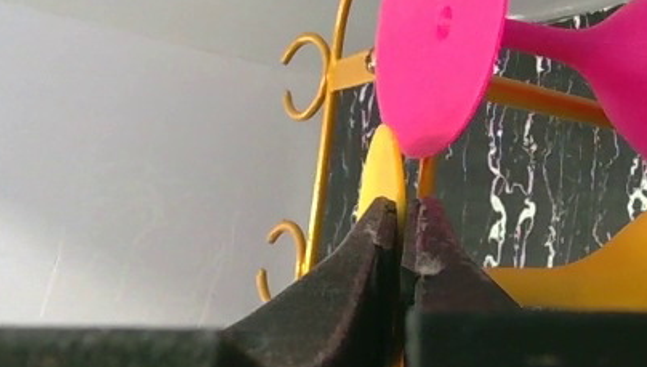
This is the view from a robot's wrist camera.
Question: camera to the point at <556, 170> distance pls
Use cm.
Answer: 59.7 centimeters, roughly.

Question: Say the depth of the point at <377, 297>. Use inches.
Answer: About 3.6 inches.

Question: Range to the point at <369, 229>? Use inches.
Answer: The depth is 4.7 inches.

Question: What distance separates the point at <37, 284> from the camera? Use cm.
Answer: About 89.7 centimeters from the camera.

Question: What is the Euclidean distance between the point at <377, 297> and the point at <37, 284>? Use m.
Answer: Looks like 0.881 meters.

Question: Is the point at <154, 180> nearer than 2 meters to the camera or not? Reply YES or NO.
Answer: YES

